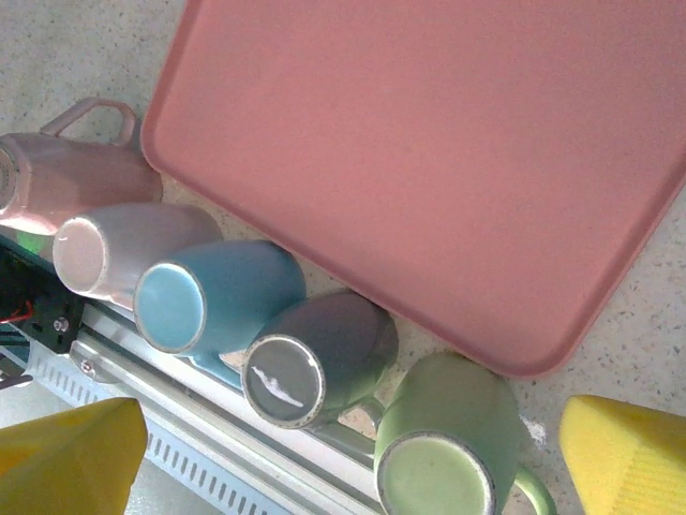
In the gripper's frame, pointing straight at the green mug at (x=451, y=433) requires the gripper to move down.
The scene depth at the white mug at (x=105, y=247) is 26.8 centimeters.
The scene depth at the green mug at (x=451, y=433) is 19.8 centimeters.
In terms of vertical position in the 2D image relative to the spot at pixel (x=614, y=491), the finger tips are further up.
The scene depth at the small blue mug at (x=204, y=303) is 24.1 centimeters.
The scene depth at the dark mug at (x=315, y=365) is 21.8 centimeters.
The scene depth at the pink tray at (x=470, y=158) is 28.0 centimeters.
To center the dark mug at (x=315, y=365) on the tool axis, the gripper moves 1.7 centimeters left and 7.3 centimeters down.
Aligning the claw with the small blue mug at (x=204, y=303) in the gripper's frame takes 8.3 centimeters left and 5.5 centimeters down.
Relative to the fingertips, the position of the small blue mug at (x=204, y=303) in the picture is higher.
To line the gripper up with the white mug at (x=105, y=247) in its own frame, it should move 15.6 centimeters left and 3.8 centimeters down.
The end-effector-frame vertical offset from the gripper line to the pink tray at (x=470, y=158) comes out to 1.0 centimeters up.
